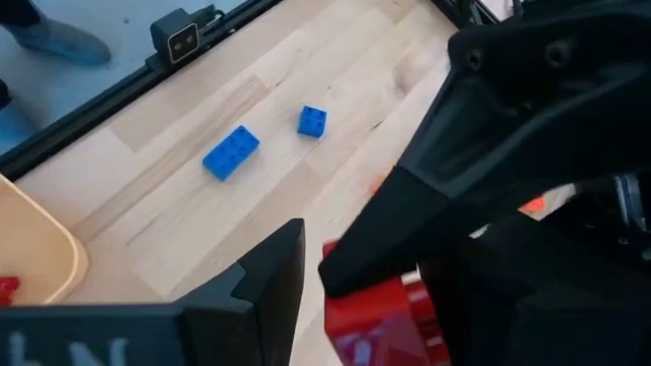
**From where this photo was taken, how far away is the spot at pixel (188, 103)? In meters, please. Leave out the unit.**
0.408

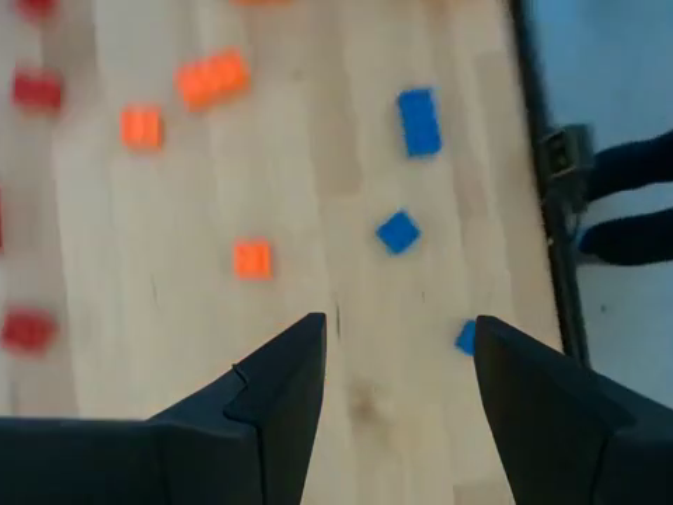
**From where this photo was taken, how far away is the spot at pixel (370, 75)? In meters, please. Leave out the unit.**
0.473

